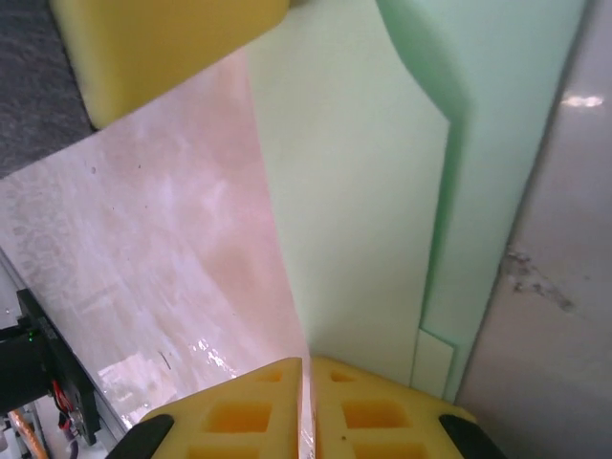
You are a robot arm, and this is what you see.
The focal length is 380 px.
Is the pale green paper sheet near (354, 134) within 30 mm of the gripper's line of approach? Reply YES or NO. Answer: NO
